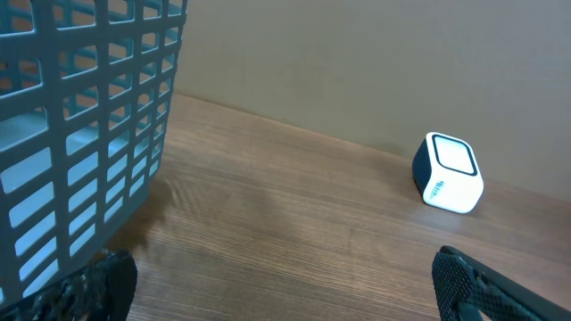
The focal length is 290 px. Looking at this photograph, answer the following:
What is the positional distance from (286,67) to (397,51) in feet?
0.691

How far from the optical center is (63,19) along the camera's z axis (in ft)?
1.005

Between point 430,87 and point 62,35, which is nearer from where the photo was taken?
point 62,35

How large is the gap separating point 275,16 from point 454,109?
39.3cm

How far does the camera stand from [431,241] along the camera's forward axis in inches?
15.90

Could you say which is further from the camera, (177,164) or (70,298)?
(177,164)

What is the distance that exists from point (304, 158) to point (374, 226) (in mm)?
175

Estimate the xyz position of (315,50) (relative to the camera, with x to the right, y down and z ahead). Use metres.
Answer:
(0.055, -0.213, 0.555)

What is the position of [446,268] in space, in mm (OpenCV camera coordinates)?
(48, 32, 87)

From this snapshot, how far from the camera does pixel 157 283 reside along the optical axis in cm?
25.9

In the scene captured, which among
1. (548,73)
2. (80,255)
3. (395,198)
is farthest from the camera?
(548,73)

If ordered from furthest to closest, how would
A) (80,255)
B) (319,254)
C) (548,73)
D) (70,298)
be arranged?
(548,73) > (319,254) > (80,255) > (70,298)

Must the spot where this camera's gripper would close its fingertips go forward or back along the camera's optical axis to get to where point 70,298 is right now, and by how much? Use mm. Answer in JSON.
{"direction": "back", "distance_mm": 30}

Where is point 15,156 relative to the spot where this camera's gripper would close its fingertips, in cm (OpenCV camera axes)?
(-12.3, -3.6, 3.6)

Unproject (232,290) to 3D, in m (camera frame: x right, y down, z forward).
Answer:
(-0.051, 0.121, 0.271)

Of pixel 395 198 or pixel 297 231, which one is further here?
pixel 395 198

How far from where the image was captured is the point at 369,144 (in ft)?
2.079

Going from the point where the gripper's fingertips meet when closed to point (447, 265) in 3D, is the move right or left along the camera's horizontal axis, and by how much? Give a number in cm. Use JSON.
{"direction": "right", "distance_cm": 4.9}

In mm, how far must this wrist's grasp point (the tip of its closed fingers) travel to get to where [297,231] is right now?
270

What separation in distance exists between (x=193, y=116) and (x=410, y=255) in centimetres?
44.0

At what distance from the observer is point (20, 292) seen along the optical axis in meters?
0.165

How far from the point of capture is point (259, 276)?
0.951 ft

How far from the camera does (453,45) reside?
20.30 inches

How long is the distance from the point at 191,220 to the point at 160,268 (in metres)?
0.070

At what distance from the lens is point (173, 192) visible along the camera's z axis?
1.198 feet

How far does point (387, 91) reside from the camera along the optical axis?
1.881ft

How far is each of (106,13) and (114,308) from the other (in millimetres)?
152
